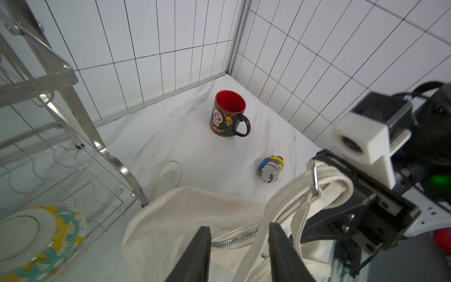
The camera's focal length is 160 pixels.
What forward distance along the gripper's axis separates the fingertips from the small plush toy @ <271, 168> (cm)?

32.9 cm

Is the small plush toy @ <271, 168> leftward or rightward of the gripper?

Right

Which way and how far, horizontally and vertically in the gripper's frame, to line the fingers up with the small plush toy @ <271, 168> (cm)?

Right by 11.4 cm, then down by 19.6 cm

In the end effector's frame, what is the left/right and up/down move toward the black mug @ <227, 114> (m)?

Left by 0.016 m, then down by 0.056 m

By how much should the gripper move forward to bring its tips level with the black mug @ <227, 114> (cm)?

38.7 cm

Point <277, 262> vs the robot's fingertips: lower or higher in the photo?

Lower

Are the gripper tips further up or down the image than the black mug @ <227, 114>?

Down

